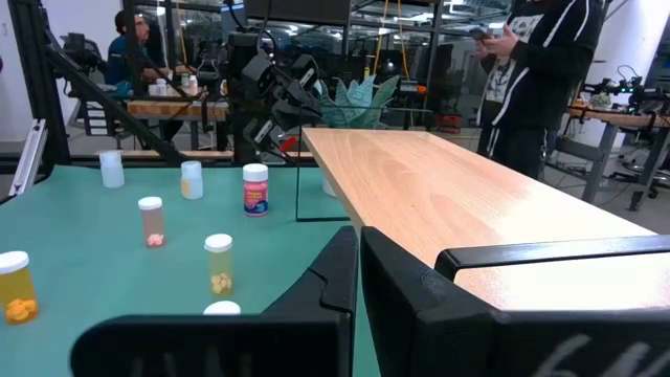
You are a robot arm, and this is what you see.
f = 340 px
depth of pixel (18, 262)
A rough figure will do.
That's 29 cm.

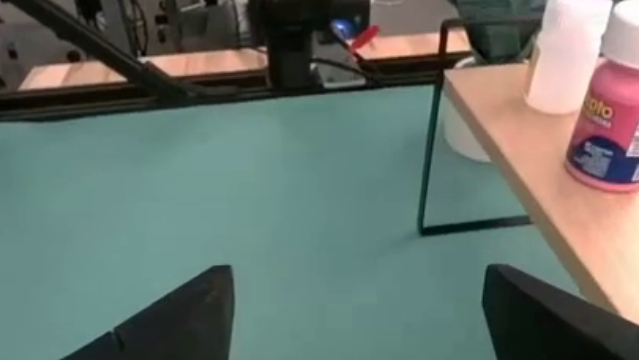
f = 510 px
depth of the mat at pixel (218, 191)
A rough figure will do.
That's 48 cm.

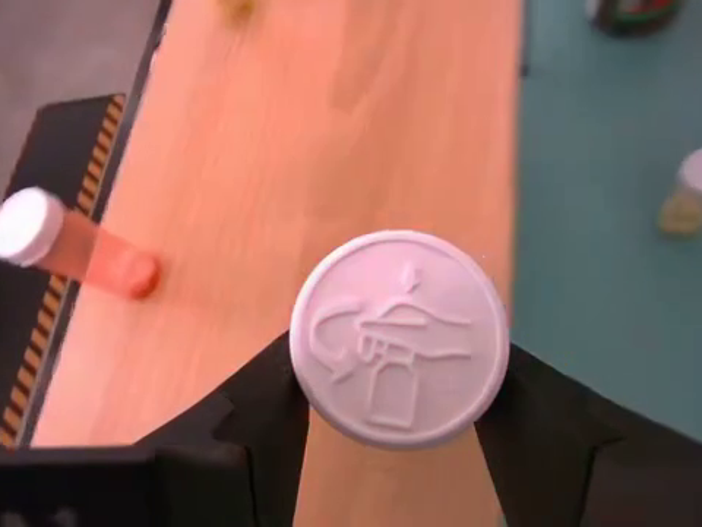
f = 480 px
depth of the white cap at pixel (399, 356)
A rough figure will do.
That's 8 cm.

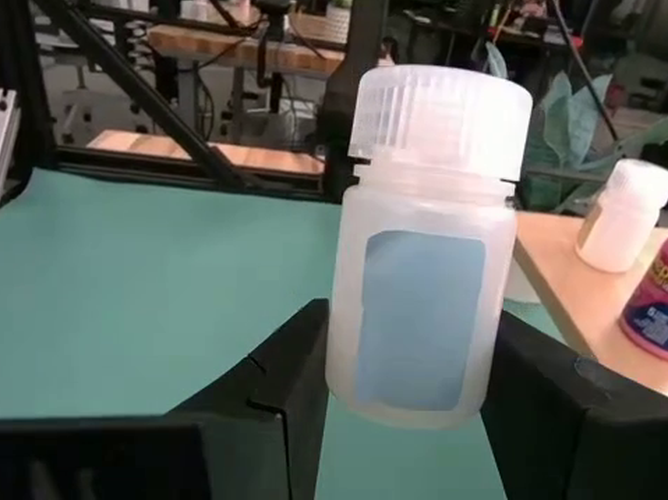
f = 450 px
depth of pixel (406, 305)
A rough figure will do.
That's 8 cm.

